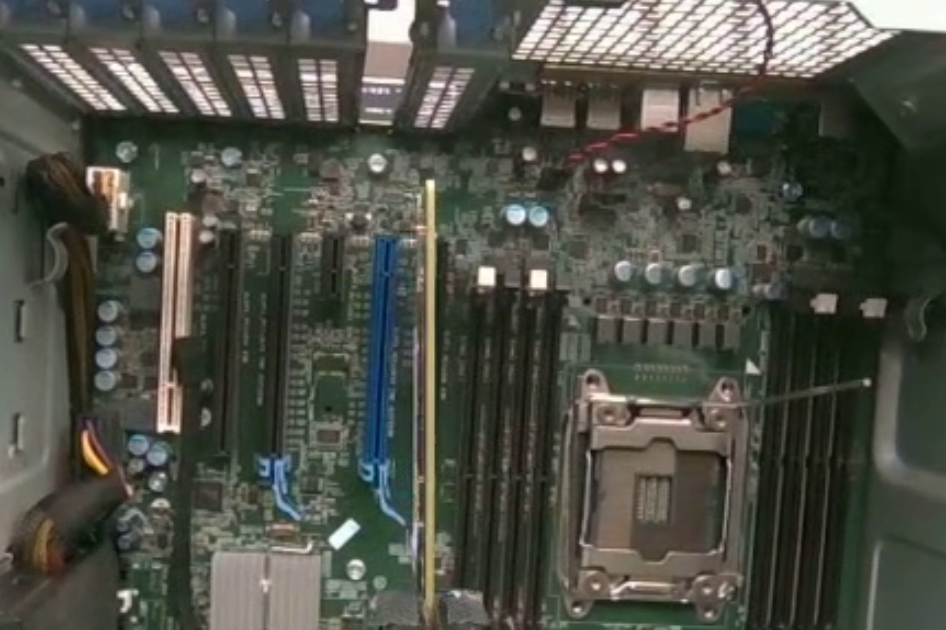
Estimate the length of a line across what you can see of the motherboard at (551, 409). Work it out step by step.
Physical size ≈ 31.9 cm
Edges: (99, 401), (867, 415)
Size in the image = sqrt((867 - 99)^2 + (415 - 401)^2) = 768 px
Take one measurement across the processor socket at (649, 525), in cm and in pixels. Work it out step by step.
Physical size ≈ 8.2 cm
Edges: (646, 599), (656, 402)
Size in the image = sqrt((656 - 646)^2 + (599 - 402)^2) = 197 px
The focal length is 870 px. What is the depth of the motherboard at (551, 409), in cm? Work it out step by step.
Distance = focal length * physical size / size in the image = 870 * 31.9 / 768 = 36.1 cm
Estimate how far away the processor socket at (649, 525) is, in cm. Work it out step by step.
Distance = focal length * physical size / size in the image = 870 * 8.2 / 197 = 36.2 cm
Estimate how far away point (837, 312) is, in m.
0.340
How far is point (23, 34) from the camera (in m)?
0.240
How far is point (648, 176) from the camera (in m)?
0.353
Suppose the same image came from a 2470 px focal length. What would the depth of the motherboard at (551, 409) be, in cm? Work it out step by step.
Distance = focal length * physical size / size in the image = 2470 * 31.9 / 768 = 102.6 cm
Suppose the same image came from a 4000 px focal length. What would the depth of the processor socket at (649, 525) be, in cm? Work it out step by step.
Distance = focal length * physical size / size in the image = 4000 * 8.2 / 197 = 166.5 cm
